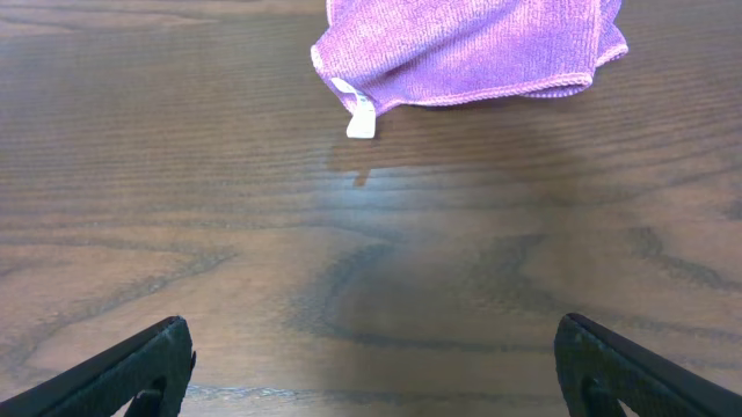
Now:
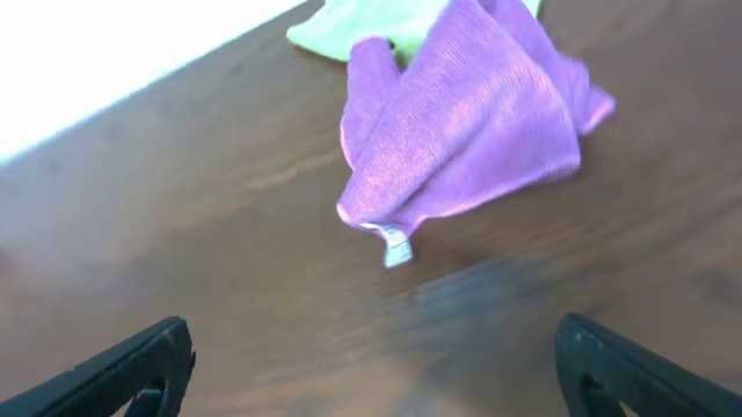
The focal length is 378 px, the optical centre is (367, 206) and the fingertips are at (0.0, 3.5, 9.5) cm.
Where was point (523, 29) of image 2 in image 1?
out of view
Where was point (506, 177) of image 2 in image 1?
[506, 79]
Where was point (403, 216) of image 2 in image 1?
[376, 91]
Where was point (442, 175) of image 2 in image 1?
[436, 57]
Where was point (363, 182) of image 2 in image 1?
[352, 28]
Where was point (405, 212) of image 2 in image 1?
[380, 88]
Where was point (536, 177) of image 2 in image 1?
[538, 87]
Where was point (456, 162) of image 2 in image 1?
[457, 47]
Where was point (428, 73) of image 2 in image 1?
out of view
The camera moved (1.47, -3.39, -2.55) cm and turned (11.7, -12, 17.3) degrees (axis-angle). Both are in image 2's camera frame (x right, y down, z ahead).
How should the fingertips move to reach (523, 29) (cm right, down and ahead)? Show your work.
Match in image 1: out of view, so can't triangulate
Depth ≈ 22.2 cm
Right of the camera ≈ 9.3 cm
Down from the camera ≈ -10.6 cm
From the fingertips = (right, down, depth) - fingertips = (9.3, -10.6, 22.2) - (0.0, 3.5, 9.5) = (9.3, -14.1, 12.7) cm
Would the fingertips close on that exact spot? no
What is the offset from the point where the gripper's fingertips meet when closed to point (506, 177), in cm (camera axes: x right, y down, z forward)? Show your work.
Match in image 1: (506, 79)
Lens distortion: small
Corrected for the turn = (506, 79) rotated by (-11.7, 12, -17.3) degrees = (556, 104)
Parallax in y = 104 - 177 = -73 px
Pixels from centre = 104 - 206 = -102 px
Depth = (focal length · move down - pixels from centre · move ahead) / parallax = (378 · (-3.39) - (-102) · (-2.55)) / (-73) = (-1281.42 - 260.1) / (-73) = -1541.52 / (-73) = 21.1 cm
Right of the camera = (x - centre x) · depth / focal length = (506 - 367) · 21.1 / 378 = 7.8 cm
Down from the camera = (y - centre y) · depth / focal length = (177 - 206) · 21.1 / 378 = -1.6 cm
From the fingertips = (right, down, depth) - fingertips = (7.8, -1.6, 21.1) - (0.0, 3.5, 9.5) = (7.8, -5.1, 11.6) cm
Would the fingertips close on that exact spot? no
